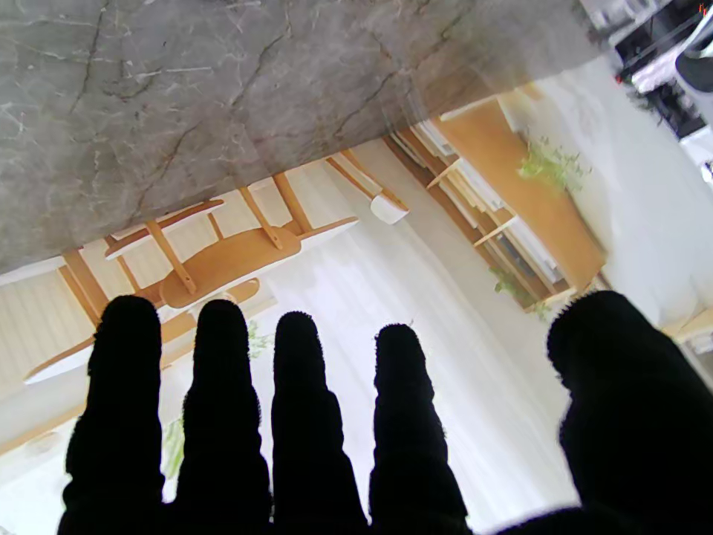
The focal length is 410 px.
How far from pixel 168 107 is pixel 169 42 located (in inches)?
2.62

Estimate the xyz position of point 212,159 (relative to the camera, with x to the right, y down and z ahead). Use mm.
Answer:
(-155, -116, 426)

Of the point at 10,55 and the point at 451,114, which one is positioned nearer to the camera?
the point at 10,55

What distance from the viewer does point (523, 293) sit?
0.58m

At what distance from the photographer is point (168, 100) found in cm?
30.7

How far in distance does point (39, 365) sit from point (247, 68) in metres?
0.36

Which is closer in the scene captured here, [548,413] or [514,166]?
[548,413]

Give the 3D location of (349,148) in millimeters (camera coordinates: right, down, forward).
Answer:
(-12, -181, 618)

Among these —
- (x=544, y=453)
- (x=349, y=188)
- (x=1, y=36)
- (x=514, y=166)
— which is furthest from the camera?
(x=514, y=166)

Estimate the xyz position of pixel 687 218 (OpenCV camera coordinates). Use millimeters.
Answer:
(612, -92, 797)

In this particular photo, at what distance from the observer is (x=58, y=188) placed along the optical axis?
330 mm

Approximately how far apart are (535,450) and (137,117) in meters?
0.53

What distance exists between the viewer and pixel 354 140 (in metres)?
0.59

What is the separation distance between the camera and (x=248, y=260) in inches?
19.09

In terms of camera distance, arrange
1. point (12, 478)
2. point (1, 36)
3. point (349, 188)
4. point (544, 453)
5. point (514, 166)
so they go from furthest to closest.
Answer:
point (514, 166) > point (349, 188) > point (544, 453) > point (12, 478) > point (1, 36)

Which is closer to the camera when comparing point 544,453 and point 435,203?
point 544,453

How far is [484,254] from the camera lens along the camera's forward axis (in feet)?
1.94

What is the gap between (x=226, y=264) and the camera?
477 millimetres

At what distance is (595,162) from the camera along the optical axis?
30.96 inches

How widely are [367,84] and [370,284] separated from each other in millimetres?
234

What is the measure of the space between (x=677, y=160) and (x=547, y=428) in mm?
691

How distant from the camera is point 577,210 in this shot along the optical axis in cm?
71.8

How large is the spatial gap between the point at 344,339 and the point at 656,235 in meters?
0.63
